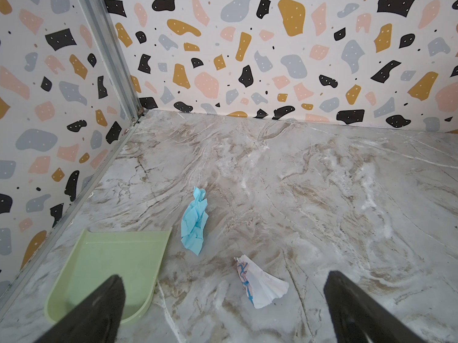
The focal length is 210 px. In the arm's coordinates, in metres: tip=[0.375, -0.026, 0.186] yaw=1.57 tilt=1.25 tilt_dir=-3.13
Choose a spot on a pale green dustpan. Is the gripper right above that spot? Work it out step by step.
Pale green dustpan: at (106, 268)
Going straight down, the gripper lands: below the picture
Gap right in the picture ~ -0.160 m
Gap up in the picture ~ 0.079 m
Picture right, in the arm's axes = (cos(yaw), sin(yaw)) = (cos(1.57), sin(1.57)) = (0.001, 1.000)
Picture up, in the arm's axes = (-sin(yaw), cos(yaw)) = (-1.000, 0.001)
Move = gap right * picture right + gap up * picture up = -0.160 * (0.001, 1.000) + 0.079 * (-1.000, 0.001) = (-0.079, -0.160) m
Goal = tip + move = (0.375, -0.026) + (-0.079, -0.160) = (0.296, -0.186) m
Length of the move = sqrt((-0.079)**2 + (-0.160)**2) = 0.178 m
Lined up (within 0.02 m)? 0.178 >= 0.02, so no
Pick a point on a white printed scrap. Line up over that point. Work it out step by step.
White printed scrap: at (261, 286)
Going straight down, the gripper lands: below the picture
Gap right in the picture ~ 0.043 m
Gap up in the picture ~ 0.051 m
Picture right, in the arm's axes = (cos(yaw), sin(yaw)) = (cos(1.57), sin(1.57)) = (0.001, 1.000)
Picture up, in the arm's axes = (-sin(yaw), cos(yaw)) = (-1.000, 0.001)
Move = gap right * picture right + gap up * picture up = 0.043 * (0.001, 1.000) + 0.051 * (-1.000, 0.001) = (-0.051, 0.043) m
Goal = tip + move = (0.375, -0.026) + (-0.051, 0.043) = (0.324, 0.017) m
Length of the move = sqrt((-0.051)**2 + 0.043**2) = 0.067 m
Lined up to begin with (within 0.02 m)? 0.067 >= 0.02, so no
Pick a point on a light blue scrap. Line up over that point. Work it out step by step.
Light blue scrap: at (194, 224)
Going straight down, the gripper lands: below the picture
Gap right in the picture ~ -0.044 m
Gap up in the picture ~ 0.129 m
Picture right, in the arm's axes = (cos(yaw), sin(yaw)) = (cos(1.57), sin(1.57)) = (0.001, 1.000)
Picture up, in the arm's axes = (-sin(yaw), cos(yaw)) = (-1.000, 0.001)
Move = gap right * picture right + gap up * picture up = -0.044 * (0.001, 1.000) + 0.129 * (-1.000, 0.001) = (-0.129, -0.044) m
Goal = tip + move = (0.375, -0.026) + (-0.129, -0.044) = (0.246, -0.070) m
Length of the move = sqrt((-0.129)**2 + (-0.044)**2) = 0.136 m
Lined up to begin with (within 0.02 m)? 0.136 >= 0.02, so no
